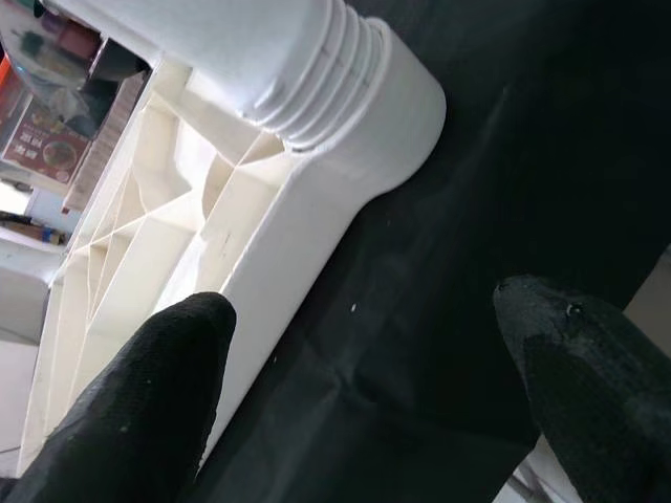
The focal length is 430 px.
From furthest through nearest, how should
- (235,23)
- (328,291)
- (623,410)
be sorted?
1. (328,291)
2. (235,23)
3. (623,410)

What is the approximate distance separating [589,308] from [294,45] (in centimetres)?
11.5

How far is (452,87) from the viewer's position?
0.571 ft

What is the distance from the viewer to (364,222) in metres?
0.19

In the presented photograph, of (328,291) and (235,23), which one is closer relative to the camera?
(235,23)

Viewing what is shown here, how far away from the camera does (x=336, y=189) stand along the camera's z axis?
18.2cm

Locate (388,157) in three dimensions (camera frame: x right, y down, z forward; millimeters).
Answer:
(19, -36, 169)

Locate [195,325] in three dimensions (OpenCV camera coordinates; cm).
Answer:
(-2.8, 1.4, 8.2)

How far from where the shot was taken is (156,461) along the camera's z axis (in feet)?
0.20

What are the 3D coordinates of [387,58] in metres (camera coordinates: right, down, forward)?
(0.016, -0.067, 0.150)

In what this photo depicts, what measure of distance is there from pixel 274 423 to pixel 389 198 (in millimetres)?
110

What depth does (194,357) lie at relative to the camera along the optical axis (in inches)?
3.00

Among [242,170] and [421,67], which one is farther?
[242,170]

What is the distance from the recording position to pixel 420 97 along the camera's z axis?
0.16 m

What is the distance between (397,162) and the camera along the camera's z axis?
6.76 inches

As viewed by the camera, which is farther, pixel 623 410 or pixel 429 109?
pixel 429 109

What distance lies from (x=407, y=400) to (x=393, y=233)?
0.07 meters

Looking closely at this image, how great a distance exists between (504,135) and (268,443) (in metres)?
0.16

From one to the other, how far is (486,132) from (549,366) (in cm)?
10.0

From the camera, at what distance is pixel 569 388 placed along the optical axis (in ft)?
0.23

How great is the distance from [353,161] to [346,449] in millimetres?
110

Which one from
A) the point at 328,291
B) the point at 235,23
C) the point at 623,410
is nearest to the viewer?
the point at 623,410

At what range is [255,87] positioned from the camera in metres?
0.14
